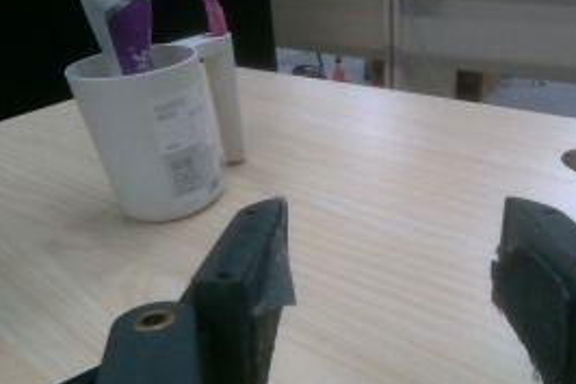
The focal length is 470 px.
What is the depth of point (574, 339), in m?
0.073
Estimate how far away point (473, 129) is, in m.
0.415
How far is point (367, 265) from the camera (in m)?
0.259
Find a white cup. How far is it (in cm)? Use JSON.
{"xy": [144, 109], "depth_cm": 26.4}
